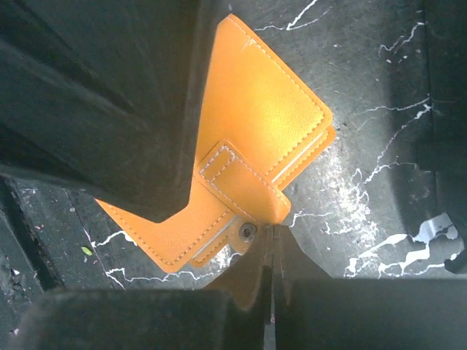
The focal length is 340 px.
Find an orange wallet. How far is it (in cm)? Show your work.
Pixel: (265, 129)
Opposite edges: (155, 261), (289, 68)
Span in pixels = √((289 − 155)² + (261 − 68)²) = 235 px
Physical span ≈ 10.5 cm
Depth = focal length × physical span ÷ span in pixels = 340 × 10.5 ÷ 235 = 15.2 cm
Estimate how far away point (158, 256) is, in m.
0.151
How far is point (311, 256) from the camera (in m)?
0.186
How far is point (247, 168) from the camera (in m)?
0.148
